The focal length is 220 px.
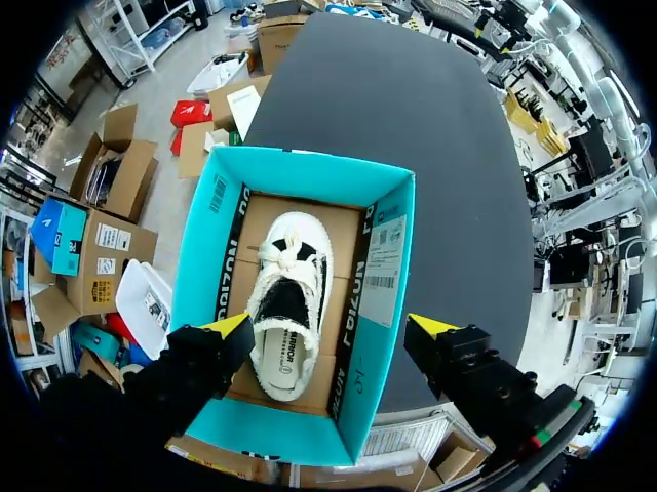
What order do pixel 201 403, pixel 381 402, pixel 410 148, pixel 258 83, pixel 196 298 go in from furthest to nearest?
pixel 258 83 → pixel 410 148 → pixel 381 402 → pixel 196 298 → pixel 201 403

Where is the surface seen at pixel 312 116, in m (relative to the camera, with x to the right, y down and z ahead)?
(-0.035, -0.242, 0.372)

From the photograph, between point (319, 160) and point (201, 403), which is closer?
point (201, 403)

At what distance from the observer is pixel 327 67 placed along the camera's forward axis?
0.403 meters

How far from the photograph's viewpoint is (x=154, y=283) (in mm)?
725

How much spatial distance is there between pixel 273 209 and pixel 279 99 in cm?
25.1

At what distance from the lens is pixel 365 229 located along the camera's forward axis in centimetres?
29.8

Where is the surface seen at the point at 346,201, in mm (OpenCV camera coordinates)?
(23, -57, 307)

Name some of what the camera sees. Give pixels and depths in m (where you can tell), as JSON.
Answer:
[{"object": "shoe", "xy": [290, 306]}, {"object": "shoebox", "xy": [199, 236], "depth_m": 0.200}]

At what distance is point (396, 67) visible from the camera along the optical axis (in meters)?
0.422

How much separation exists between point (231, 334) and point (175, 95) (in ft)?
7.021

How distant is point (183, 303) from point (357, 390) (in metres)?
0.214

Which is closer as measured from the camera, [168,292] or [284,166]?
[284,166]

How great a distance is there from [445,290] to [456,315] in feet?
0.184

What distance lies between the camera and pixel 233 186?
0.828ft

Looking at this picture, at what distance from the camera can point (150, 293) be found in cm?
84.9

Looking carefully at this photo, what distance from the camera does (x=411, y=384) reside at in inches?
12.02

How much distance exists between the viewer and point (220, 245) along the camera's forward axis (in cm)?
24.5
